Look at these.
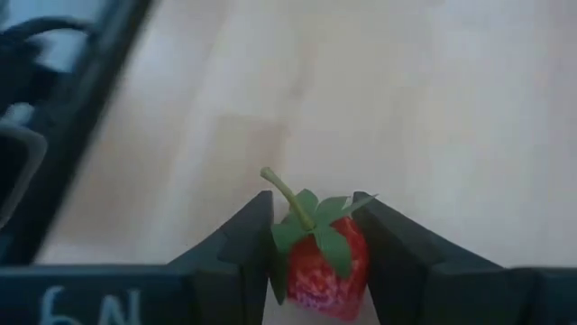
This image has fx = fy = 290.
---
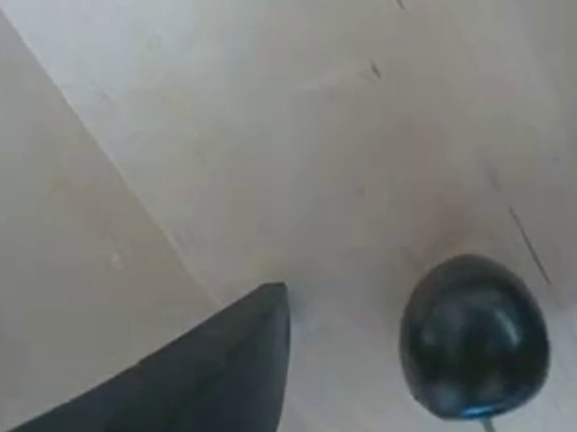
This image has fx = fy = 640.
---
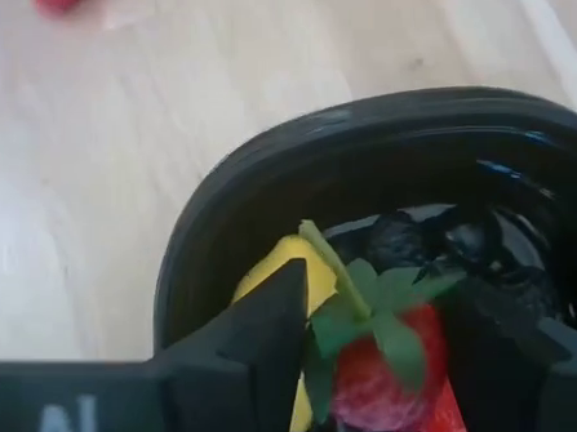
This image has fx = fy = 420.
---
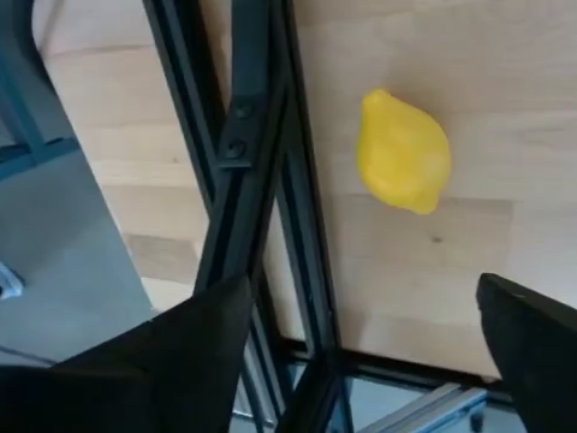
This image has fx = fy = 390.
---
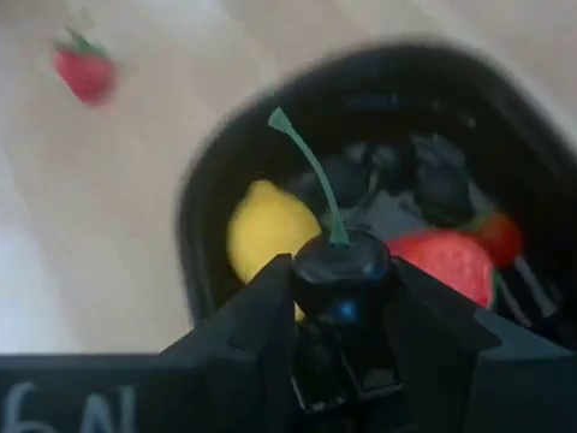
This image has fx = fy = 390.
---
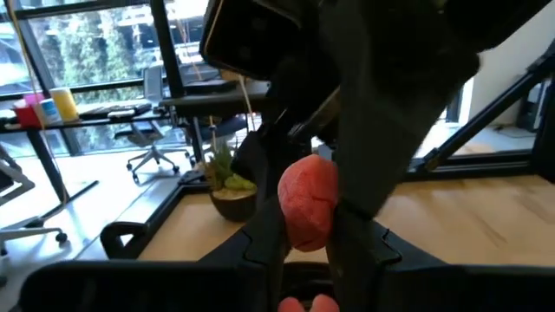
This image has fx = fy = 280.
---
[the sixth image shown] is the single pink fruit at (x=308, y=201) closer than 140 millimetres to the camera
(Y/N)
Y

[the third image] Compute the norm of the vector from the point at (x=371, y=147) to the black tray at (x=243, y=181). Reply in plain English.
About 39 millimetres apart.

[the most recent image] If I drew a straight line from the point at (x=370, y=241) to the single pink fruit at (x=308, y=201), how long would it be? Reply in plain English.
roughly 24 millimetres

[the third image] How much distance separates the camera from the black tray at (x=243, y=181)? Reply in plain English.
I'd estimate 125 millimetres.

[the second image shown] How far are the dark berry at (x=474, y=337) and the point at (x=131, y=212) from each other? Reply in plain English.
I'd say 60 millimetres.

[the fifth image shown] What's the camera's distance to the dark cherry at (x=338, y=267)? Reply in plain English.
It's about 90 millimetres away.

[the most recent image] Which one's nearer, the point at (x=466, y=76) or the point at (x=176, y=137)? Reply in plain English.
The point at (x=466, y=76).

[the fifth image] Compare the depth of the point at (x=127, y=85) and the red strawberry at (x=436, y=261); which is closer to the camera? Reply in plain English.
Looks like the red strawberry at (x=436, y=261).

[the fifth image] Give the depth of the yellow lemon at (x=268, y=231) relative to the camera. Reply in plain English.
The depth is 168 millimetres.

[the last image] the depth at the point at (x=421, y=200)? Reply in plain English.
489 millimetres or so.

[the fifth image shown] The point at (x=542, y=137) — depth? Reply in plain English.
Maybe 140 millimetres.

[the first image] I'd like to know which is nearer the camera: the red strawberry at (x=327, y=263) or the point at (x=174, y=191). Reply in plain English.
The red strawberry at (x=327, y=263) is closer.

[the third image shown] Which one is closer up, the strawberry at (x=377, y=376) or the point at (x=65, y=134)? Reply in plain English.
The strawberry at (x=377, y=376), by the look of it.

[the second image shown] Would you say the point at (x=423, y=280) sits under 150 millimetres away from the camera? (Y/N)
Y

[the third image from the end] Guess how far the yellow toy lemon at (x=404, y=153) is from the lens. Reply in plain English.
Looks like 172 millimetres.

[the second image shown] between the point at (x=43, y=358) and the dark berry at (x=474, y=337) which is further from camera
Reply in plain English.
My answer is the point at (x=43, y=358).

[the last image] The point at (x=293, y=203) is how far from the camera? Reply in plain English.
I'd estimate 86 millimetres.

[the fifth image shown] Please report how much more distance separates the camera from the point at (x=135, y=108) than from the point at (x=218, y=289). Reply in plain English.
Depth difference is 92 millimetres.

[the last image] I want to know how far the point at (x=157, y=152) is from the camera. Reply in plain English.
The depth is 2941 millimetres.

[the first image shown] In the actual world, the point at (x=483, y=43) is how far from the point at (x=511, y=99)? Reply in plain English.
28 millimetres

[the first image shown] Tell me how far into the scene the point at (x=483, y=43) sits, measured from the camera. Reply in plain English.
Close to 124 millimetres.

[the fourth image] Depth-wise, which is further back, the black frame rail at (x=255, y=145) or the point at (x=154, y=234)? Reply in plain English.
The point at (x=154, y=234) is deeper.

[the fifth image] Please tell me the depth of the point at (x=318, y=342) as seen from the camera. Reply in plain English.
183 millimetres or so.

